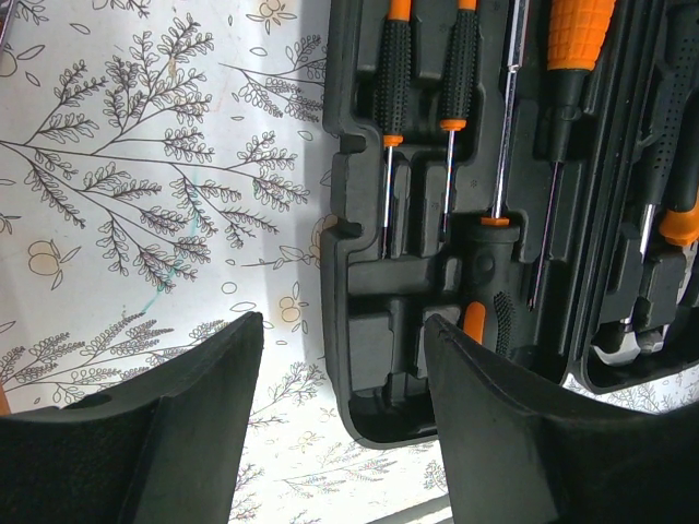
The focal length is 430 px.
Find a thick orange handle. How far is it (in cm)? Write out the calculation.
Position in the image: (579, 27)
Opposite edges: (550, 34), (604, 35)
Apparent size = √((604 − 550)² + (35 − 34)²) = 54 px
Real size ≈ 2.3 cm
Depth = focal length × real size ÷ apparent size = 430 × 2.3 ÷ 54 = 18.3 cm
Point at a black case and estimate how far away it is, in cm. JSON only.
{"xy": [379, 300], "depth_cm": 20.1}
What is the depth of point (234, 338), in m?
0.12
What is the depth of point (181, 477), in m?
0.08
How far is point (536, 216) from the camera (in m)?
0.21
